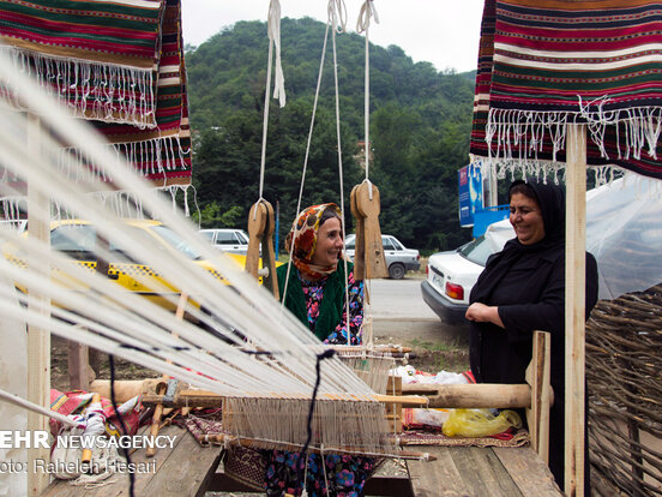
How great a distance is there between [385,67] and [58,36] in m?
55.6

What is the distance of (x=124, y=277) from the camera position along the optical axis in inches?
221

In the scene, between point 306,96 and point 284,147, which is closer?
point 284,147

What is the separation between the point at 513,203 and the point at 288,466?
1.47 m

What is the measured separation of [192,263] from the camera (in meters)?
0.87

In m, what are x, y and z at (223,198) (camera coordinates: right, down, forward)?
(-6.18, -2.87, 27.17)

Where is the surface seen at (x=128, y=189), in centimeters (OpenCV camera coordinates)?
(-34, -10, 80)

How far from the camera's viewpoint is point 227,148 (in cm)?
2822

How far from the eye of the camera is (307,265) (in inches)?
84.9

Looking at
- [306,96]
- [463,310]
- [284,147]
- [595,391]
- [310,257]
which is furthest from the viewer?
[306,96]

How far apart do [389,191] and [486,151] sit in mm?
33084

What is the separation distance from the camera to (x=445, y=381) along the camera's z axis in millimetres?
2245

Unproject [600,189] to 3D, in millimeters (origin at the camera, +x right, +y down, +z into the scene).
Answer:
(1783, -394, 3166)

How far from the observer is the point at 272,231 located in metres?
2.00

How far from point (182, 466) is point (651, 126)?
1979 millimetres

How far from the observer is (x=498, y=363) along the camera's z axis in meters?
2.11

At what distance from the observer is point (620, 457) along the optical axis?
2496mm

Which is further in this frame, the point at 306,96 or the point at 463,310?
the point at 306,96

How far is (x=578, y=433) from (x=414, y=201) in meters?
34.3

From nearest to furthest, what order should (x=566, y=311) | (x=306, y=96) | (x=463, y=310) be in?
(x=566, y=311) → (x=463, y=310) → (x=306, y=96)

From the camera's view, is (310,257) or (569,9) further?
(310,257)

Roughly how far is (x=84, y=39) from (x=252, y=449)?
1612mm

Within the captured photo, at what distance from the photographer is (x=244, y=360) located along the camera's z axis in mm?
1100
